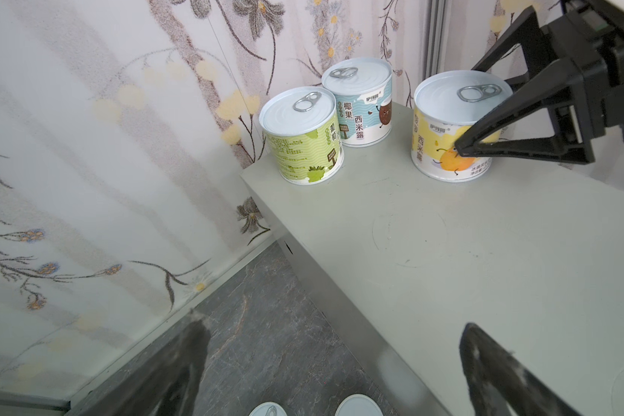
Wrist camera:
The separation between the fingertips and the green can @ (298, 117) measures 181mm.
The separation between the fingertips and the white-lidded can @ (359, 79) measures 228mm.
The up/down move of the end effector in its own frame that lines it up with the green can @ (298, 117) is 37mm up.
